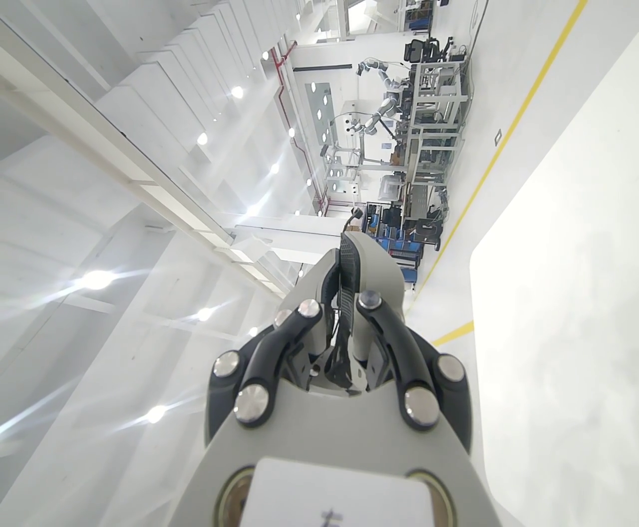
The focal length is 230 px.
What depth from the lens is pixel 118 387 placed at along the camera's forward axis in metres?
3.561

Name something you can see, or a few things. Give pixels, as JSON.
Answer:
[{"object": "thin black zip tie", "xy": [350, 220]}]

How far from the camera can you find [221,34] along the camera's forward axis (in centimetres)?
377.5

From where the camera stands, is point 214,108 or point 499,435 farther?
point 214,108

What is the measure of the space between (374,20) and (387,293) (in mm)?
8633

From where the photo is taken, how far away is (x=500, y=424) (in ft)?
1.427

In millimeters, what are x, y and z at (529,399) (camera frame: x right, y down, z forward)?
(318, 256, 370)

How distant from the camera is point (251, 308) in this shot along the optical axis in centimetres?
658.2

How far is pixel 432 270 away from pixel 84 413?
5.749 meters

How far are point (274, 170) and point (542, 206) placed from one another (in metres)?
6.909

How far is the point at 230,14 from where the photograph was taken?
3.828 metres

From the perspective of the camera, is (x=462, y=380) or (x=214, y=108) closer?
(x=462, y=380)

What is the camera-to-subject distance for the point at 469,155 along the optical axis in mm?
3017

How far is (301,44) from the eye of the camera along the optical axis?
20.472ft

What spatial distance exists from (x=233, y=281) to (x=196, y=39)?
4.862 m

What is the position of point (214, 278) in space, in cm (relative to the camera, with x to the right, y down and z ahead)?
(-300.5, 76.6, 535.1)

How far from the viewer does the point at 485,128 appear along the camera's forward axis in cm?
256.4

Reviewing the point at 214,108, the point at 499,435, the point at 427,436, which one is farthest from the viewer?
the point at 214,108
